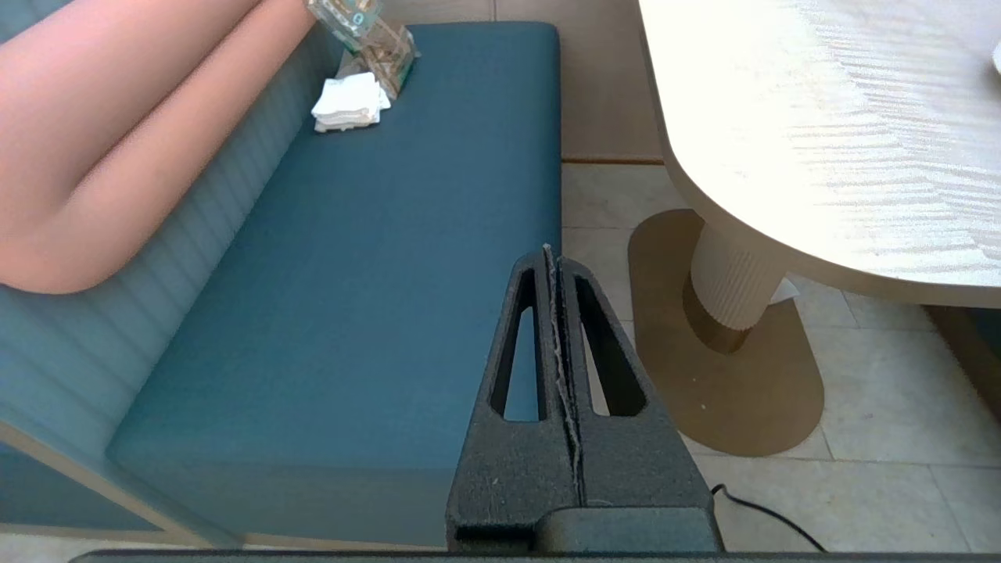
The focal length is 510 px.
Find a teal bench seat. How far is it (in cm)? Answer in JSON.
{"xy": [293, 424], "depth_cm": 60.4}
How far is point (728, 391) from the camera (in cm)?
110.3
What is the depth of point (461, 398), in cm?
61.6
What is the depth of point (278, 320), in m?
0.703
